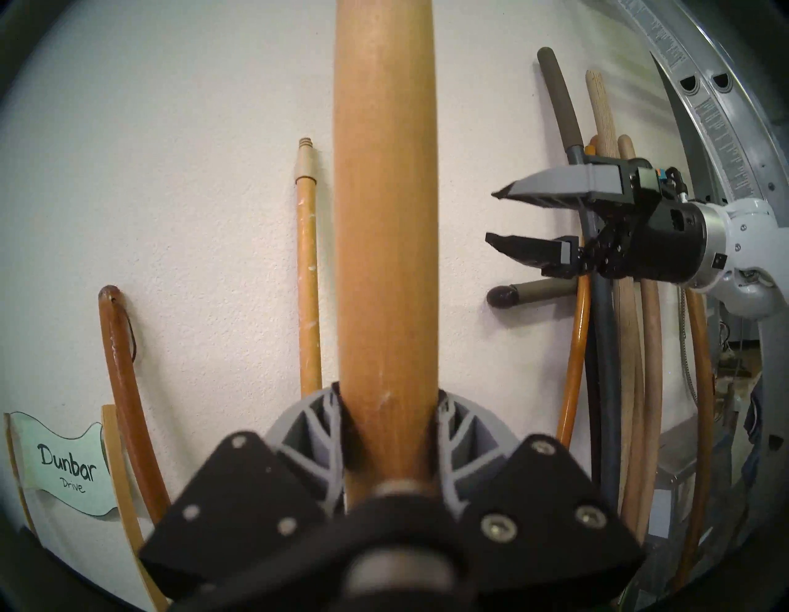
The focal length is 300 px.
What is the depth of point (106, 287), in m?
0.319
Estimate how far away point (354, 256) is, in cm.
9.4
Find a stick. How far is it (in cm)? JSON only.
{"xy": [384, 64], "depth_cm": 8.3}
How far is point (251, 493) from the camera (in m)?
0.061
